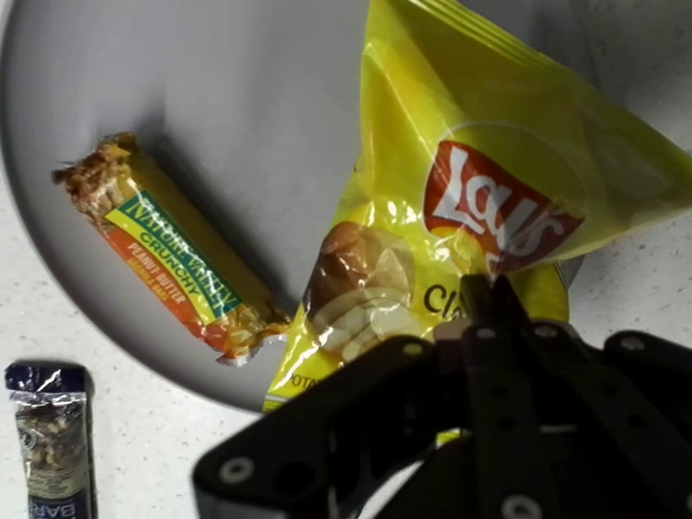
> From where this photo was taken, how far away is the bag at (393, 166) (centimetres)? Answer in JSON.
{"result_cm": 16.0}
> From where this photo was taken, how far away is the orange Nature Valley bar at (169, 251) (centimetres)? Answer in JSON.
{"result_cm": 24.4}
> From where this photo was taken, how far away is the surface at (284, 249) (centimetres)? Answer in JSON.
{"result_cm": 26.5}
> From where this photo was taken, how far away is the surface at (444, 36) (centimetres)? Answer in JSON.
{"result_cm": 14.7}
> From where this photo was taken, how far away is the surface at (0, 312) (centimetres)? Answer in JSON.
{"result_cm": 30.7}
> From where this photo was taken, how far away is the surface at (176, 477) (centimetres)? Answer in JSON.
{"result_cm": 35.2}
